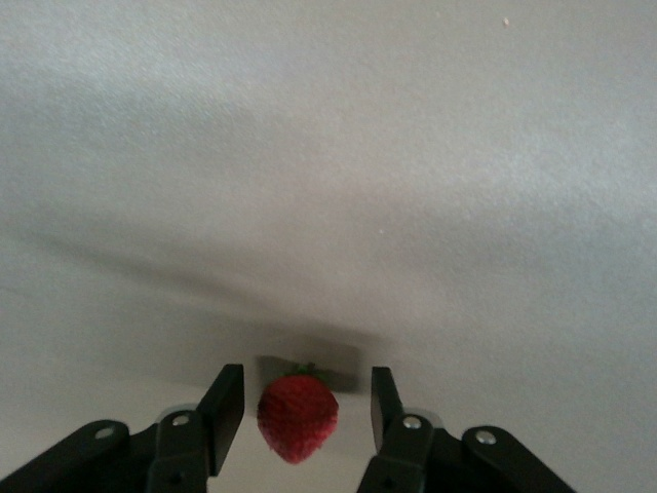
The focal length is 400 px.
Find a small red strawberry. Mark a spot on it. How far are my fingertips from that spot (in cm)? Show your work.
Where the fingertips would meet: at (306, 401), depth: about 16.4 cm
Small red strawberry: at (298, 406), depth: about 14.9 cm
Ahead = object depth - fingertip depth = 14.9 - 16.4 = -1.5 cm
Right of the fingertips: about -0.2 cm
Down from the fingertips: about -0.4 cm
Straight-line distance = sqrt(ahead^2 + right^2 + down^2) = sqrt((-1.5)^2 + (-0.2)^2 + (-0.4)^2) = 1.6 cm
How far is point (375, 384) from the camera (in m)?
0.14
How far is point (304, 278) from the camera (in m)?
0.16
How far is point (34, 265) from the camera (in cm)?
15.9
